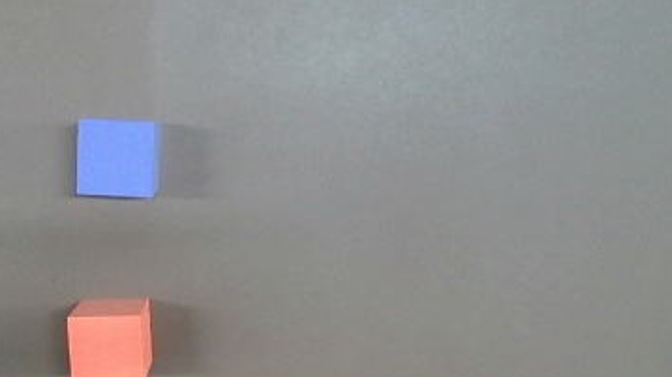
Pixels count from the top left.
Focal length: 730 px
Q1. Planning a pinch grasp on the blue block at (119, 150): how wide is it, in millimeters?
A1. 63 mm

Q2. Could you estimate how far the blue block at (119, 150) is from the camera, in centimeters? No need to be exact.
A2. 58 cm

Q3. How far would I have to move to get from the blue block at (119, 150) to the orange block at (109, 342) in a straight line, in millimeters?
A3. 160 mm

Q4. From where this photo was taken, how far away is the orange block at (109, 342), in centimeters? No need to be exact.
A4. 61 cm

